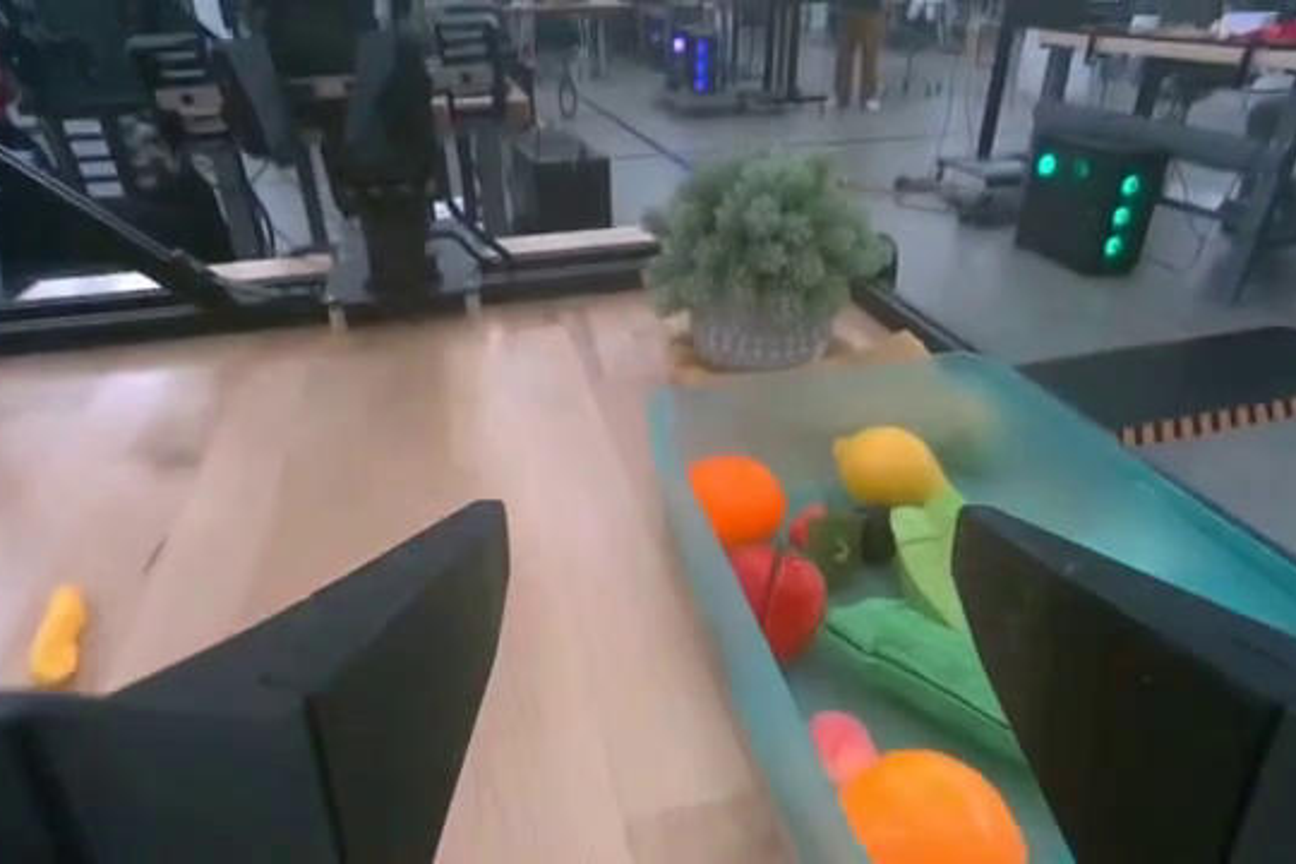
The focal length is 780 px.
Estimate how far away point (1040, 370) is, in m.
2.570
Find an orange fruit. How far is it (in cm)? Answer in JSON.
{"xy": [738, 490], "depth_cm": 36.2}
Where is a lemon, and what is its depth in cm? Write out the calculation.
Pixel: (886, 464)
Edge pixels: (838, 466), (939, 466)
Apparent size = 939 - 838 = 101 px
True size ≈ 4.8 cm
Depth = focal length · true size / apparent size = 780 · 4.8 / 101 = 37.1 cm
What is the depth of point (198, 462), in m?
0.459
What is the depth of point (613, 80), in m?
5.419
